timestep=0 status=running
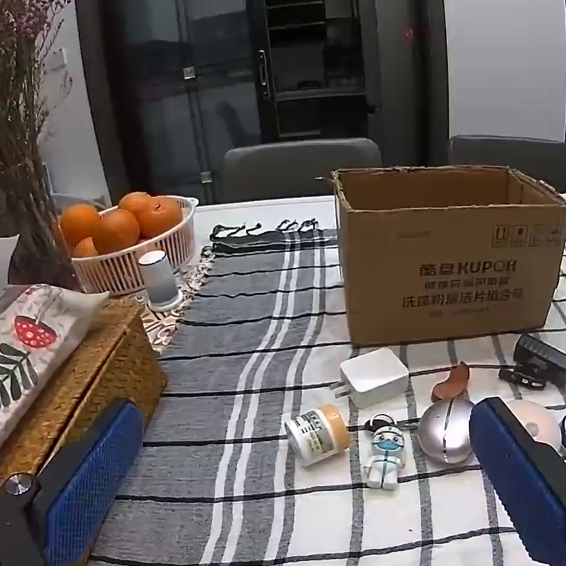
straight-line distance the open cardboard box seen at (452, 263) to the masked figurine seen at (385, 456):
18.6cm.
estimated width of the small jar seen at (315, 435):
4.4cm.
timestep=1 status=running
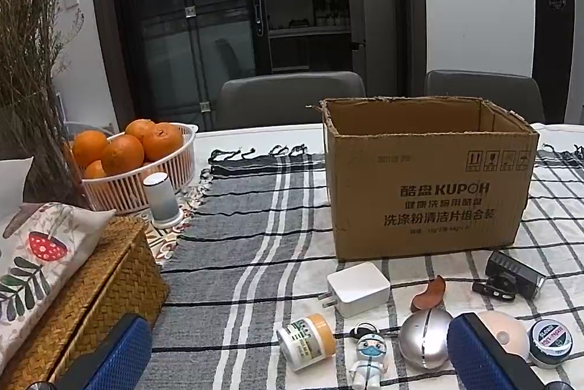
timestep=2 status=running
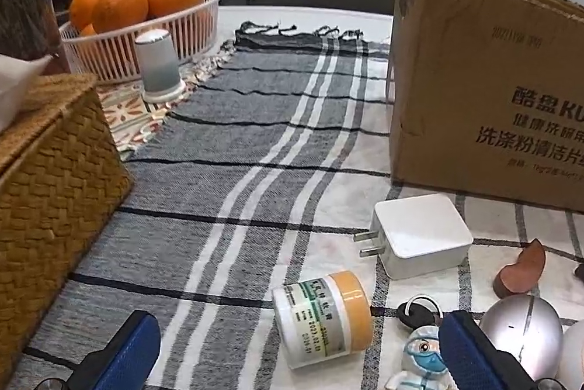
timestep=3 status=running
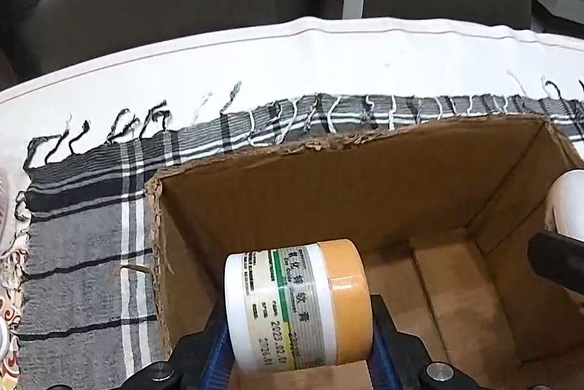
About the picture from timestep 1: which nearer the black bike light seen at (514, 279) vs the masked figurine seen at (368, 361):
The masked figurine.
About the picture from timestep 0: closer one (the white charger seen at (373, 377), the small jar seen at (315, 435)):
The small jar.
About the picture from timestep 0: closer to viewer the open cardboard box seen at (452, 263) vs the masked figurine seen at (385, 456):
The masked figurine.
